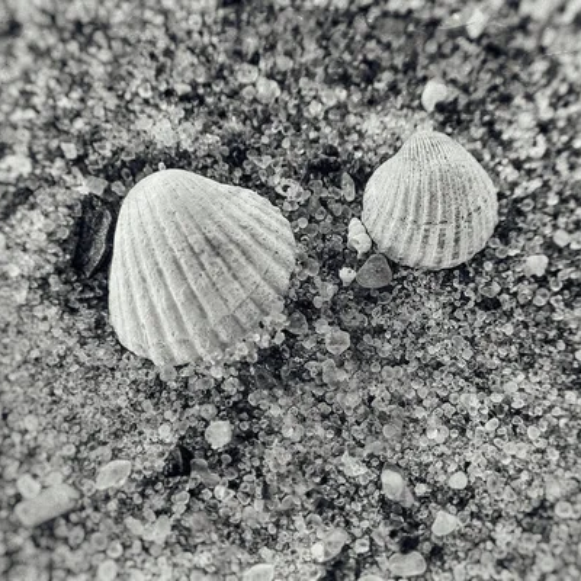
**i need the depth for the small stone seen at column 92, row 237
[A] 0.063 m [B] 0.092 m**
A

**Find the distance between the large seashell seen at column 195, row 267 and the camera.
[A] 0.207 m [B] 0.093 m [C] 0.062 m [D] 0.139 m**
C

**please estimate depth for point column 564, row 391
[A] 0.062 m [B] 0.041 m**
A

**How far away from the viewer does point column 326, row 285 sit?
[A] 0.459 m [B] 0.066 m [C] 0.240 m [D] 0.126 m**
B

